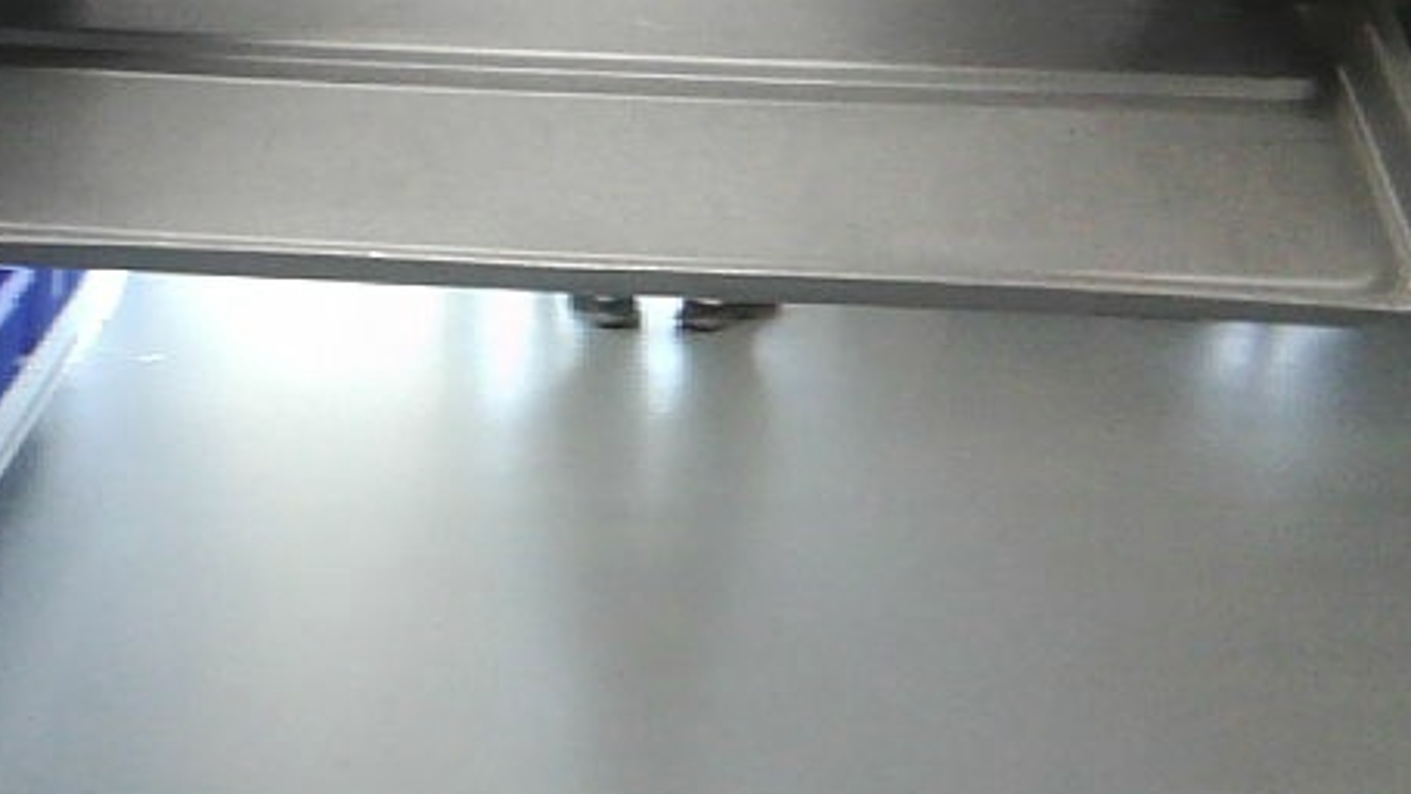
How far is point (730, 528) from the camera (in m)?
2.16
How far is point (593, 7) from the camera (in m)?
0.26
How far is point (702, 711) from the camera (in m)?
1.78
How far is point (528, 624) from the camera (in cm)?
197.2
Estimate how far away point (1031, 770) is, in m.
1.66
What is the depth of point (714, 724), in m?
1.75
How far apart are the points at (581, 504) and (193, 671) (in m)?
0.70
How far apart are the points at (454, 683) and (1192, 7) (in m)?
1.66
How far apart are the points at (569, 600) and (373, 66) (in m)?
1.81
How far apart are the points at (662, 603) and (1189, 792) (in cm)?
69.0
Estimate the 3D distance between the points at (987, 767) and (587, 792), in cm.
43.1
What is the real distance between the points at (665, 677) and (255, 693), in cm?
49.5
